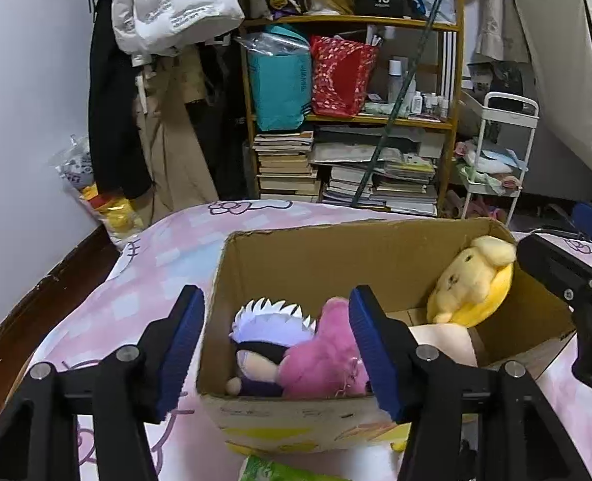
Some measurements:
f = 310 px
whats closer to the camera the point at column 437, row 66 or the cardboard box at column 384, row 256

The cardboard box at column 384, row 256.

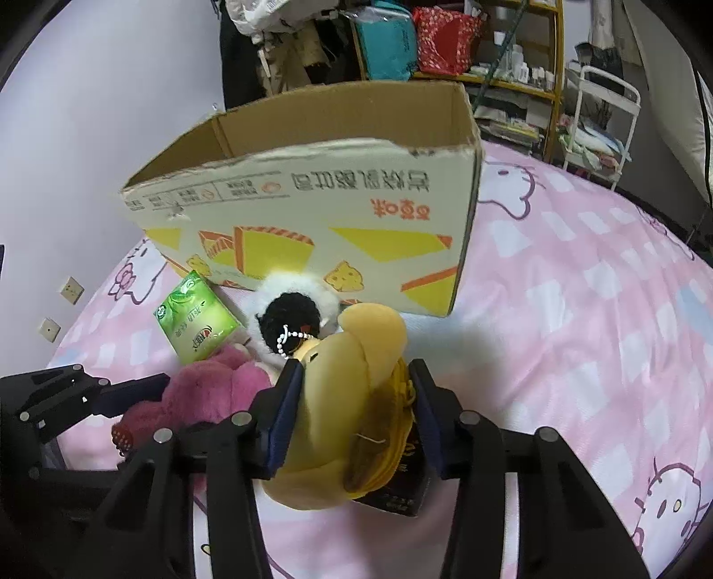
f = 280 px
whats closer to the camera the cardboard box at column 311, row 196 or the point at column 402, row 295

The cardboard box at column 311, row 196.

